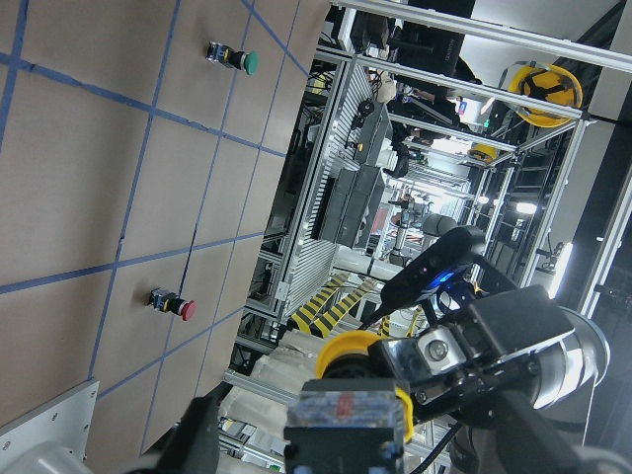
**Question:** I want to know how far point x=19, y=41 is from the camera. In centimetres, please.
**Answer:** Maybe 43.5 cm.

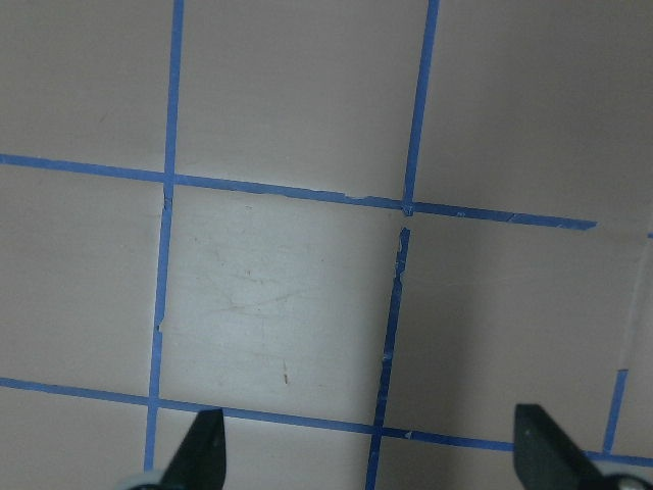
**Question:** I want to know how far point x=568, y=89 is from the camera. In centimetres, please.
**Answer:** Maybe 44.9 cm.

